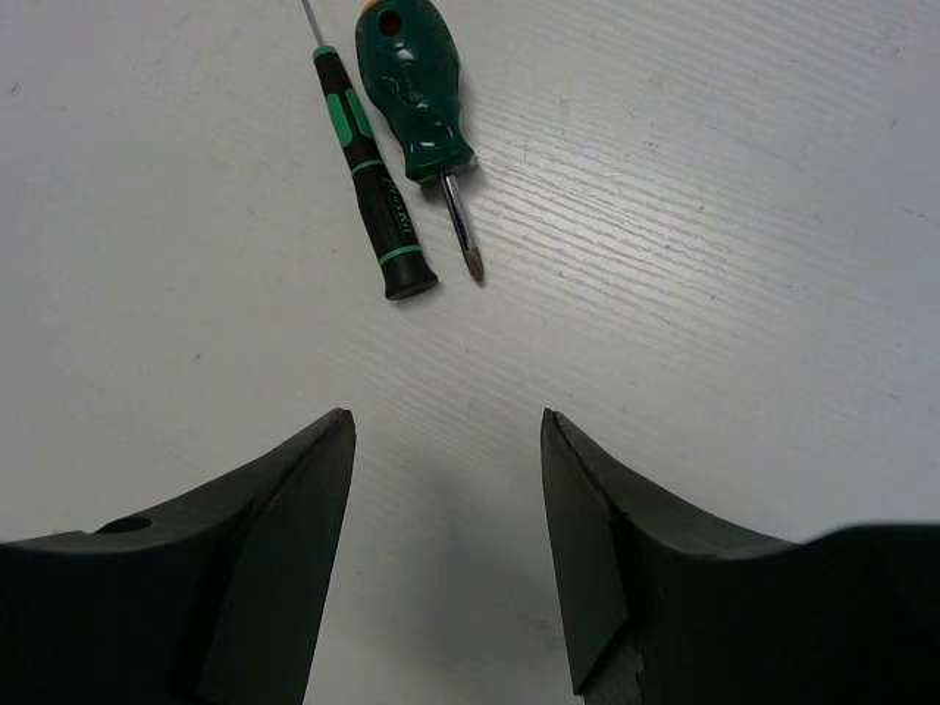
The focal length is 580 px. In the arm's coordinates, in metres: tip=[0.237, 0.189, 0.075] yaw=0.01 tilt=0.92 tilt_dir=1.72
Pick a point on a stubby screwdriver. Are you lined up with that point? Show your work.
Stubby screwdriver: pixel (414, 110)
Spot straight below the gripper: (485, 410)
Offset right in the image ≈ -0.019 m
Offset up in the image ≈ 0.100 m
Image right, in the arm's axes = (cos(yaw), sin(yaw)) = (cos(0.01), sin(0.01)) = (1.000, 0.010)
Image up, in the arm's axes = (-sin(yaw), cos(yaw)) = (-0.010, 1.000)
Move = offset right * image right + offset up * image up = -0.019 * (1.000, 0.010) + 0.100 * (-0.010, 1.000) = (-0.020, 0.100) m
Goal = tip + move = (0.237, 0.189) + (-0.020, 0.100) = (0.217, 0.289) m
Length of the move = sqrt((-0.020)^2 + 0.100^2) = 0.102 m
Lined up (within 0.02 m)? 0.102 >= 0.02, so no
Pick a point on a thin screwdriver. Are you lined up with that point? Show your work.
Thin screwdriver: pixel (364, 147)
Spot straight below the gripper: (485, 410)
Offset right in the image ≈ -0.042 m
Offset up in the image ≈ 0.095 m
Image right, in the arm's axes = (cos(yaw), sin(yaw)) = (cos(0.01), sin(0.01)) = (1.000, 0.010)
Image up, in the arm's axes = (-sin(yaw), cos(yaw)) = (-0.010, 1.000)
Move = offset right * image right + offset up * image up = -0.042 * (1.000, 0.010) + 0.095 * (-0.010, 1.000) = (-0.043, 0.095) m
Goal = tip + move = (0.237, 0.189) + (-0.043, 0.095) = (0.194, 0.284) m
Length of the move = sqrt((-0.043)^2 + 0.095^2) = 0.104 m
Lined up (within 0.02 m)? 0.104 >= 0.02, so no
